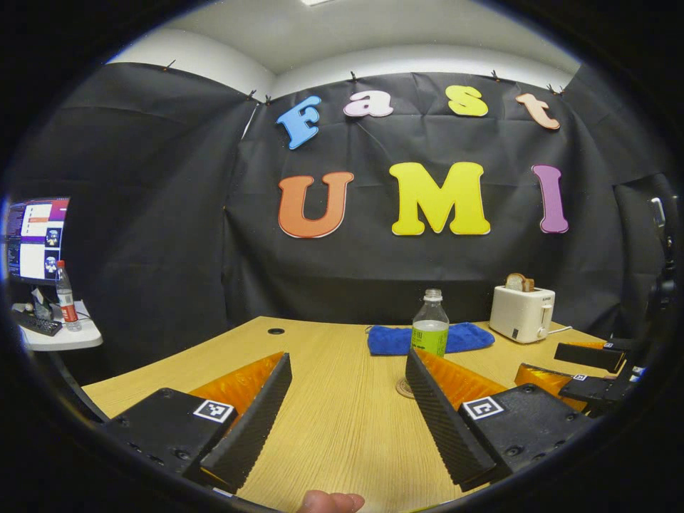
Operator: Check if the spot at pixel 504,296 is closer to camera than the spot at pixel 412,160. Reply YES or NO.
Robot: YES.
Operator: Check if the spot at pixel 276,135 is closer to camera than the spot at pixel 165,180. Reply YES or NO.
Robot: NO.
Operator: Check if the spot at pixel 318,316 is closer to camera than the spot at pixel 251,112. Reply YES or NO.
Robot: YES.
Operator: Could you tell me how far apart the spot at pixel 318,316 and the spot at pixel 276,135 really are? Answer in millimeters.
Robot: Estimated: 941 millimeters.
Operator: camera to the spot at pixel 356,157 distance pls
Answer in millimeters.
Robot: That's 790 millimeters.
